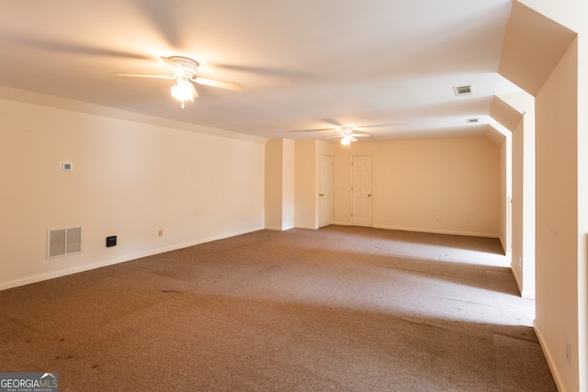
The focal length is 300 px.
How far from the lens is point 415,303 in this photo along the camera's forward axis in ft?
11.4

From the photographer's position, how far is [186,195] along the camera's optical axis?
243 inches

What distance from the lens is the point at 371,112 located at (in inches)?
193

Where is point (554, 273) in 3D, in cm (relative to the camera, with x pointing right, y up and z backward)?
(190, -56, -218)

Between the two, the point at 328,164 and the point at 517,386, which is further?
the point at 328,164

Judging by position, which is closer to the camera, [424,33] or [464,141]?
[424,33]

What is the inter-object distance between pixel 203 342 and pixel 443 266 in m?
4.03

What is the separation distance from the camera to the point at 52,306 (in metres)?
3.28

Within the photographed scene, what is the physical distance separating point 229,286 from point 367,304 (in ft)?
5.82

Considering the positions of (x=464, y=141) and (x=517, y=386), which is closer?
(x=517, y=386)

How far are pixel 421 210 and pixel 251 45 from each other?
711 centimetres

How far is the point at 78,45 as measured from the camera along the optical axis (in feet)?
8.22

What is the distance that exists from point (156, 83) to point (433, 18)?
9.57 feet

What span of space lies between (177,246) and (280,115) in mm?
3325

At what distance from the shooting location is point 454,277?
4.41 meters

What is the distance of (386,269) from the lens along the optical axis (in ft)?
15.7

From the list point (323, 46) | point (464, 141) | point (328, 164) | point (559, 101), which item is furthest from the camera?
point (328, 164)

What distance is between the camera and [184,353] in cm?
241

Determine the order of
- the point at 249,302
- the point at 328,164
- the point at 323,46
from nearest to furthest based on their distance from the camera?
the point at 323,46 → the point at 249,302 → the point at 328,164

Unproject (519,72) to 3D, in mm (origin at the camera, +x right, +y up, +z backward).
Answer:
(1980, 1089, -2617)

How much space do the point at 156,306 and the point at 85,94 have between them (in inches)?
113

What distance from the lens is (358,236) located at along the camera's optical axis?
746cm

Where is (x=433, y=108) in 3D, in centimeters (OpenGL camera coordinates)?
(216, 135, -462)
